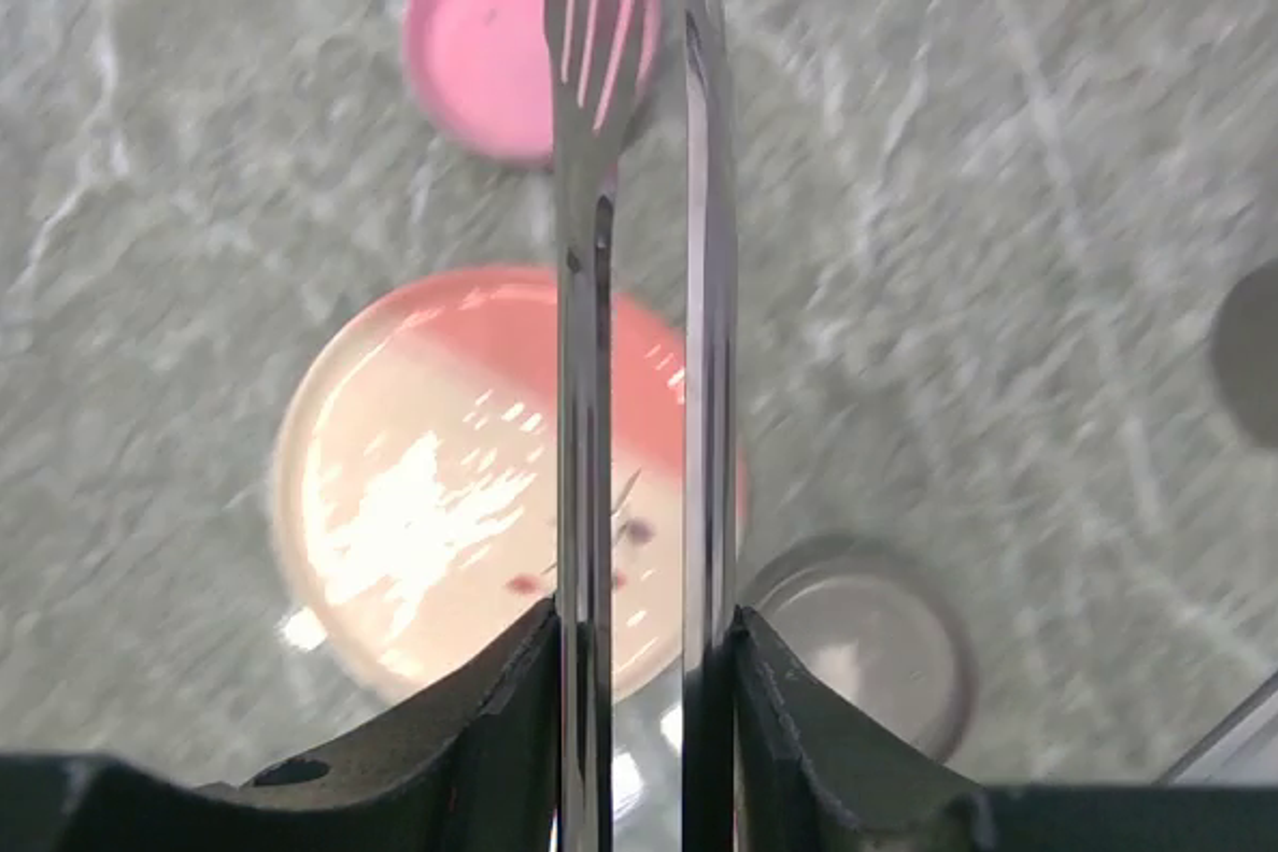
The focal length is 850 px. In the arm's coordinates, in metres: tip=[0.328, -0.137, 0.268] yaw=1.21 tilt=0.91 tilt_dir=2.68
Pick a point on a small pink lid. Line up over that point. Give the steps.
Small pink lid: at (474, 52)
Spot straight below the gripper: (609, 569)
Error right in the picture ≈ -0.066 m
Error up in the picture ≈ 0.236 m
Picture right, in the arm's axes = (cos(yaw), sin(yaw)) = (cos(1.21), sin(1.21)) = (0.353, 0.936)
Picture up, in the arm's axes = (-sin(yaw), cos(yaw)) = (-0.936, 0.353)
Move = error right × picture right + error up × picture up = -0.066 × (0.353, 0.936) + 0.236 × (-0.936, 0.353) = (-0.244, 0.022) m
Target = tip + move = (0.328, -0.137) + (-0.244, 0.022) = (0.084, -0.115) m
Length of the move = √((-0.244)² + 0.022²) = 0.245 m
Already lined up (within 0.02 m)? 0.245 ≥ 0.02, so no
